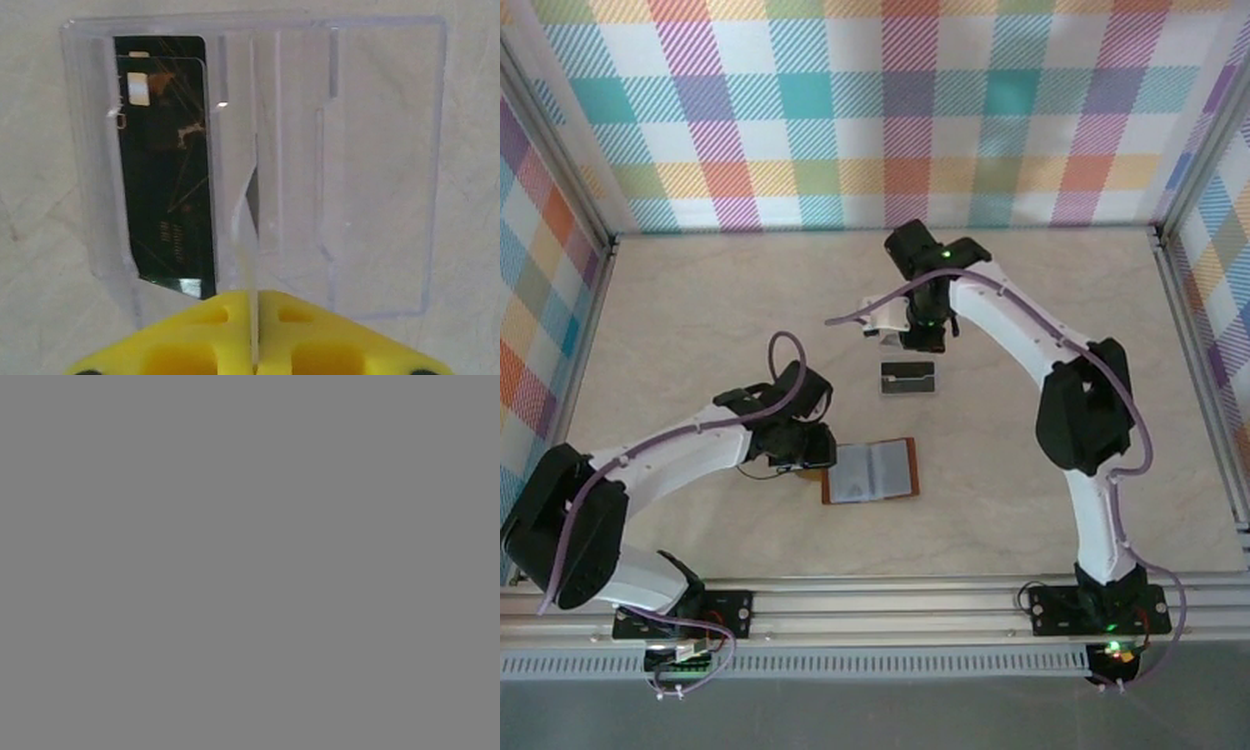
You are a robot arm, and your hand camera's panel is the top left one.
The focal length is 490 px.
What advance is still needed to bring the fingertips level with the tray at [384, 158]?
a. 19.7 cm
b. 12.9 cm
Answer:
b
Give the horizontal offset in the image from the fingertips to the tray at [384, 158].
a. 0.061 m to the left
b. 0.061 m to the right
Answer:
b
